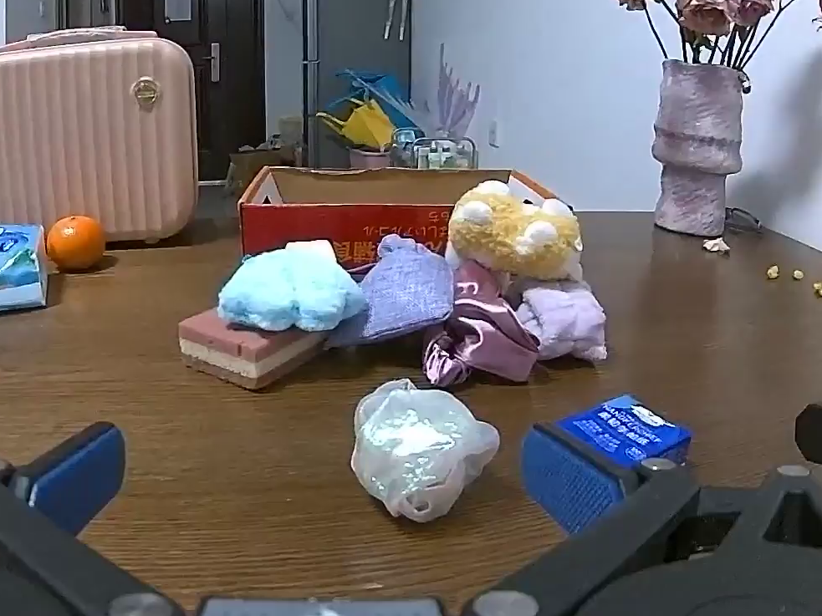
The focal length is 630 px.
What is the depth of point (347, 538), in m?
0.267
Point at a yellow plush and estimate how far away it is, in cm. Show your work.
Position in the image: (497, 230)
Edge pixels: (510, 274), (525, 199)
Size in pixels = √((525 - 510)² + (274 - 199)²) = 76 px
Real size ≈ 5.8 cm
Distance = focal length × real size / size in pixels = 630 × 5.8 / 76 = 48.1 cm
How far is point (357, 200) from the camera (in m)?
0.809
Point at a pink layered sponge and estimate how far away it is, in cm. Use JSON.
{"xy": [247, 358], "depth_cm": 38.7}
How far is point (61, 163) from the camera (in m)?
0.651
